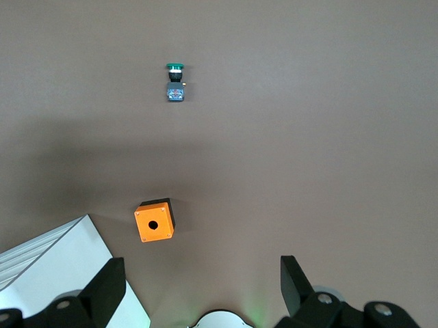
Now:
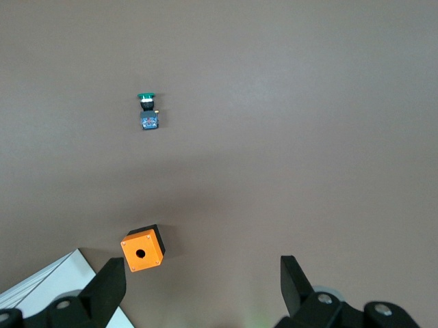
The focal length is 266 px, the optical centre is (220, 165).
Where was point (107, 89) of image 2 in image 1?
[135, 55]
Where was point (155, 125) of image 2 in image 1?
[181, 97]
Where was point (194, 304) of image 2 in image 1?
[198, 279]
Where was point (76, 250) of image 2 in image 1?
[86, 216]
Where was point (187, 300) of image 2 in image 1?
[191, 274]
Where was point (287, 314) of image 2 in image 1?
on the gripper
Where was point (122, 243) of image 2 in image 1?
[136, 213]
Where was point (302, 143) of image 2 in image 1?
[324, 133]
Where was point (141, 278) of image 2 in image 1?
[151, 249]
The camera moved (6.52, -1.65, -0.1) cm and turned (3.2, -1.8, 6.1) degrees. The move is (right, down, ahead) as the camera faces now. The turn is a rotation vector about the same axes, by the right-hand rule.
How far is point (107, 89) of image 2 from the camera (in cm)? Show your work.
Match in image 1: (135, 55)
Lens distortion: small
Corrected for the turn = (135, 55) rotated by (-3.2, 1.8, -6.1) degrees = (136, 82)
Shift in x = 136 - 107 = 29 px
Pixels from centre = 136 - 220 = -84 px
Depth = (focal length · move right - pixels from centre · move ahead) / shift = (266 · 6.52 - (-84) · (-0.1)) / 29 = (1734.32 - 8.4) / 29 = 1725.92 / 29 = 59.5 cm
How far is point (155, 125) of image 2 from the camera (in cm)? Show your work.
Match in image 1: (181, 97)
Lens distortion: small
Corrected for the turn = (181, 97) rotated by (-3.2, 1.8, -6.1) degrees = (184, 117)
Shift in x = 184 - 155 = 29 px
Pixels from centre = 184 - 220 = -36 px
Depth = (focal length · move right - pixels from centre · move ahead) / shift = (266 · 6.52 - (-36) · (-0.1)) / 29 = (1734.32 - 3.6) / 29 = 1730.72 / 29 = 59.7 cm
